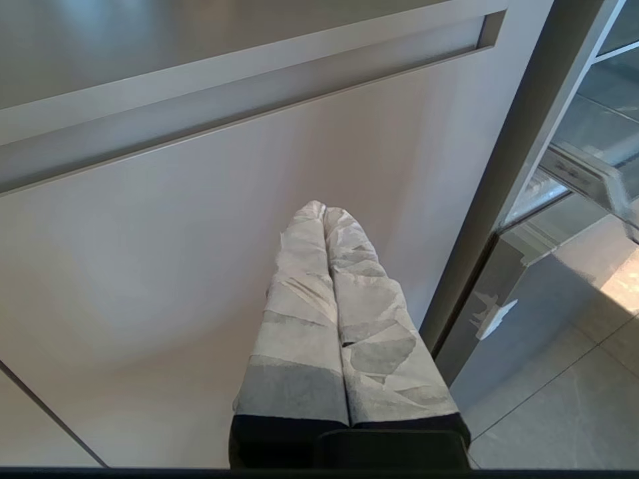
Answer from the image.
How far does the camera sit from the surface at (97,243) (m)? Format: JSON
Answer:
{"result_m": 0.296}
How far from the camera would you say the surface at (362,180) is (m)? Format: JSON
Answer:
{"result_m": 0.426}
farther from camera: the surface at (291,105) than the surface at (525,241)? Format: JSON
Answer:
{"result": false}
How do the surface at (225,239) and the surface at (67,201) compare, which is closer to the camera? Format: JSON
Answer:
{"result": "surface at (67,201)"}
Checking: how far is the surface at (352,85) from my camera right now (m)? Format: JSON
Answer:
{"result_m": 0.348}
